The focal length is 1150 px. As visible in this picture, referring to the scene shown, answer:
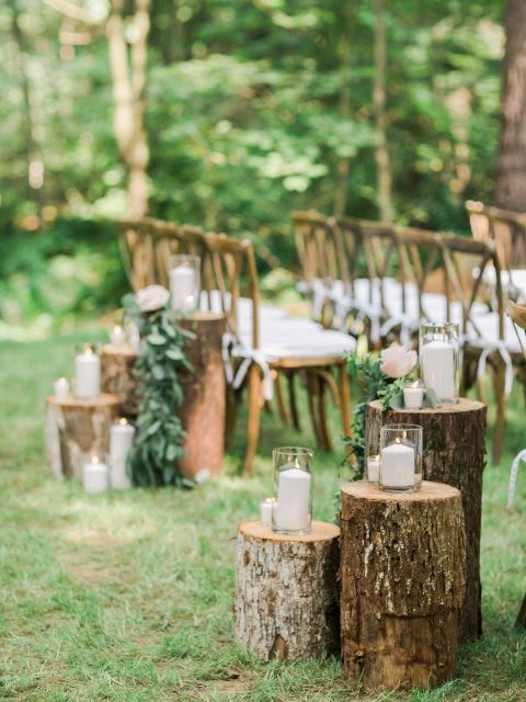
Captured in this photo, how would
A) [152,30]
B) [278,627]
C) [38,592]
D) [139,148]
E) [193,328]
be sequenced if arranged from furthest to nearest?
[152,30] → [139,148] → [193,328] → [38,592] → [278,627]

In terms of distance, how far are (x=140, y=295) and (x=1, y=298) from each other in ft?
26.5

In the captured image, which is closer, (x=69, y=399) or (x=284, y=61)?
(x=69, y=399)

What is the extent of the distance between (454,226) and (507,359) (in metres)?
7.24

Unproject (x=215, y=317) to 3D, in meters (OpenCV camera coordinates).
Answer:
(-0.19, -0.13, 4.59)

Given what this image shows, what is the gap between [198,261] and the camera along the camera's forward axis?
4602mm

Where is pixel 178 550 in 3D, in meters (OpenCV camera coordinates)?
(-0.27, 0.64, 3.71)

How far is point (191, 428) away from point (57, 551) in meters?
1.00

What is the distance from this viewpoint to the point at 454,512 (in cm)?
257

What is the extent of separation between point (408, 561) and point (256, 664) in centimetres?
50

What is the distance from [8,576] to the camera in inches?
135

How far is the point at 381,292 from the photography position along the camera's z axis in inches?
212

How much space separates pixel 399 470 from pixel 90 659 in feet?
2.97

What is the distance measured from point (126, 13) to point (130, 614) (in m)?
10.9

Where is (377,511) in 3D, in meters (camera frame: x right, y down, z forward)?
(0.25, 0.35, 2.52)

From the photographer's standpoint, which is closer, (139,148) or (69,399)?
(69,399)

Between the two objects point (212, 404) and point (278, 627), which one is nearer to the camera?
point (278, 627)

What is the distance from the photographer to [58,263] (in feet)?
41.7

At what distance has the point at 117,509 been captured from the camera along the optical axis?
13.8ft

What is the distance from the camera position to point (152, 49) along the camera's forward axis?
13438 millimetres

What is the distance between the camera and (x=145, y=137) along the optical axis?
1199 centimetres

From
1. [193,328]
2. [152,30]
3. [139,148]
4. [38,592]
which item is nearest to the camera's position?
[38,592]

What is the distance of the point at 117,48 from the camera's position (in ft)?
37.2
